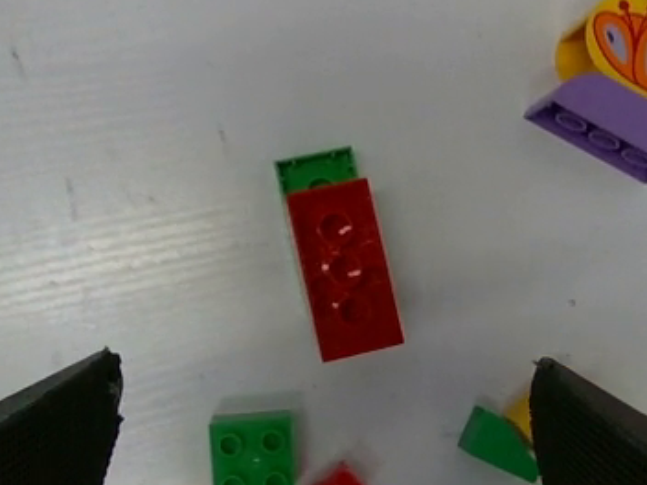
[request] Excluding the object nearer the left edge of the view, which one remains, the green brick located at (252, 447) or the purple brick located at (596, 112)?
[reply] the purple brick
[request] To grab the purple brick located at (596, 112) from the side while staying clear of the green brick located at (252, 447), approach from its right or left side, camera's view?
[reply] right
